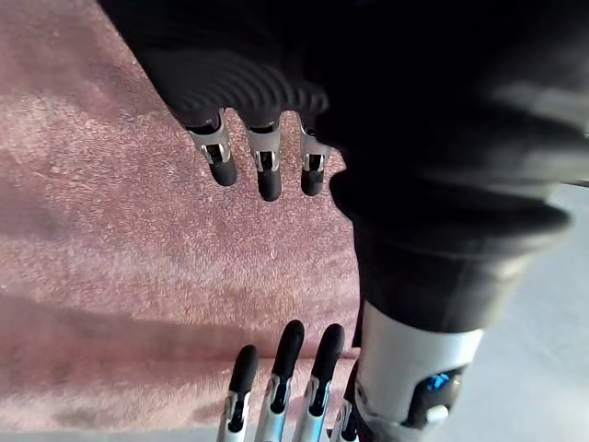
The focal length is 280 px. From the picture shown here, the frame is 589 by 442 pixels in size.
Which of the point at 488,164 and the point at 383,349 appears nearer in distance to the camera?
the point at 488,164

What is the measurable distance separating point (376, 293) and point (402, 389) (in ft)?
0.10

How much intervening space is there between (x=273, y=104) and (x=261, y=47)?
0.75 inches

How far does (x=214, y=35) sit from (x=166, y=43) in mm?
12

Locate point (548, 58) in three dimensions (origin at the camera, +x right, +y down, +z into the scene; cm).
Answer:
(3.7, -2.6, 4.1)

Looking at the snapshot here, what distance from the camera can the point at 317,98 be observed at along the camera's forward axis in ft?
0.23

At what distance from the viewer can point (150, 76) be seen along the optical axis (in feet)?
0.26

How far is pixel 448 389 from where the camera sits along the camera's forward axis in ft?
0.25

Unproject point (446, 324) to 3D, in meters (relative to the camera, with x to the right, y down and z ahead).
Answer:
(0.033, 0.021, 0.064)

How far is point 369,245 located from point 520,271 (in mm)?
33

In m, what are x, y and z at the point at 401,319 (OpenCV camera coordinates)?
(0.023, 0.020, 0.064)

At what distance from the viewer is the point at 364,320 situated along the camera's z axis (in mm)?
76

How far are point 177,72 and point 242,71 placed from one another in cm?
1.8

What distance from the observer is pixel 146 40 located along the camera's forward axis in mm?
64

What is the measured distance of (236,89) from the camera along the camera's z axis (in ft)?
0.26

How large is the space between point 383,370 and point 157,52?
9.9 centimetres

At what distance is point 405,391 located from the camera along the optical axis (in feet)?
0.25

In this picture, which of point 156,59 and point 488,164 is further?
point 156,59

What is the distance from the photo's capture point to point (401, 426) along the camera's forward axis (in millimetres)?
85

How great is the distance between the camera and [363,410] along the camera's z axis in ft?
0.29
